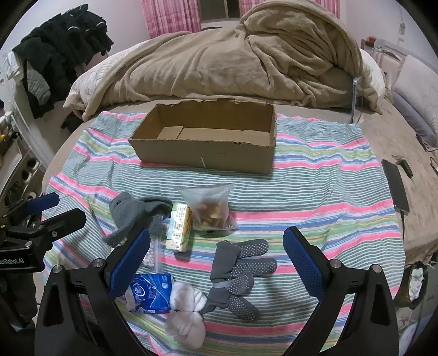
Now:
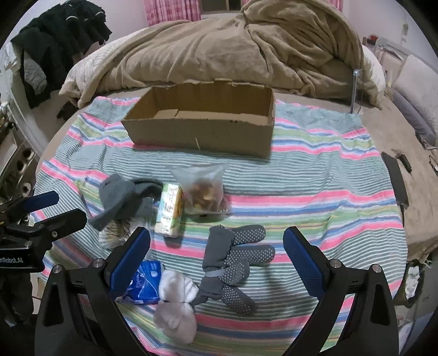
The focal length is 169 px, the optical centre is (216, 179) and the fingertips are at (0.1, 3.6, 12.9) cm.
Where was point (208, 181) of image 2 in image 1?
[214, 201]
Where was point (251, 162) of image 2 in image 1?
[254, 179]
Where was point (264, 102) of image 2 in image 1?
[265, 119]
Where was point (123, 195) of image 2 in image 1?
[134, 215]
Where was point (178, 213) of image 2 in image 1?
[186, 230]
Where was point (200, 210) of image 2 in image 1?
[207, 227]
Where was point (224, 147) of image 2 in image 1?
[228, 165]
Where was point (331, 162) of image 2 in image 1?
[331, 176]
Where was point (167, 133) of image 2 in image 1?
[173, 153]
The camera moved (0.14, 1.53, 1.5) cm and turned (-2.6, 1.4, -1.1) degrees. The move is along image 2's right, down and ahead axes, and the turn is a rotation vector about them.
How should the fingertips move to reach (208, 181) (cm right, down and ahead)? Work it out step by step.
In image 1: (214, 201)
Lens distortion: small
Without the rotation = (214, 201) rotated by (2.6, -1.4, 1.1) degrees = (210, 193)
Parallax in y = 193 - 181 = 12 px
Pixels from centre = 193 - 179 = 14 px
Depth = (focal length × move down - pixels from centre × move ahead) / parallax = (169 × 1.53 - 14 × 1.5) / 12 = (258.57 - 21) / 12 = 237.57 / 12 = 19.8 cm
Right of the camera = (x - centre x) × depth / focal length = (208 - 216) × 19.8 / 169 = -0.9 cm
Down from the camera = (y - centre y) × depth / focal length = (181 - 179) × 19.8 / 169 = 0.2 cm
From the fingertips = (right, down, depth) - fingertips = (-0.9, 0.2, 19.8) - (0.1, 3.6, 12.9) = (-1.0, -3.4, 6.9) cm
Would the fingertips close on that exact spot? no
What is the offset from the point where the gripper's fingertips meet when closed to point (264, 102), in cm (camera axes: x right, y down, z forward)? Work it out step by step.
In image 1: (265, 119)
Lens distortion: too large to triangulate
Estimated depth ≈ 28.6 cm
Right of the camera ≈ 8.9 cm
Down from the camera ≈ -14.5 cm
From the fingertips = (right, down, depth) - fingertips = (8.9, -14.5, 28.6) - (0.1, 3.6, 12.9) = (8.8, -18.1, 15.7) cm
Would the fingertips close on that exact spot? no
